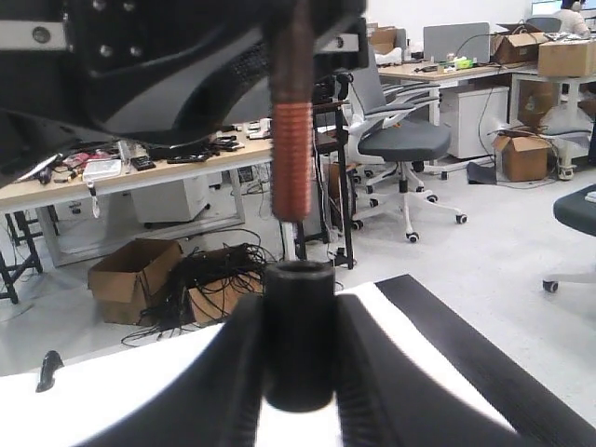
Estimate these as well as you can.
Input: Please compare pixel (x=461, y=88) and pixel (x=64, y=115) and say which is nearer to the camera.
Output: pixel (x=64, y=115)
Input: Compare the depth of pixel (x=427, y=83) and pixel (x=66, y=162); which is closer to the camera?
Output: pixel (x=66, y=162)
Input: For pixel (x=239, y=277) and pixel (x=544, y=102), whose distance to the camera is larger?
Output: pixel (x=544, y=102)
